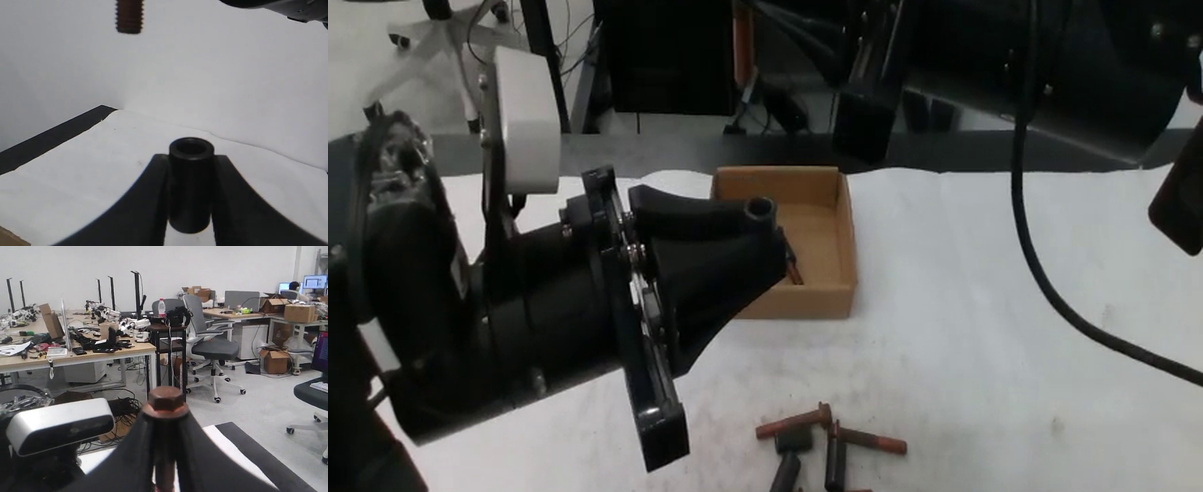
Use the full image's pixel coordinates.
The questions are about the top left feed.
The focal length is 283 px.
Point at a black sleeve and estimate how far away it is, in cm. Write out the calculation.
Location: (190, 191)
Opposite edges: (192, 137), (192, 233)
Size in the image = 233 - 137 = 96 px
Actual size ~ 3.6 cm
Distance = focal length * actual size / size in the image = 283 * 3.6 / 96 = 10.6 cm
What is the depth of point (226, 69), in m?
0.690
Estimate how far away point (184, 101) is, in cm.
77.0
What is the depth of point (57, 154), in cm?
60.8
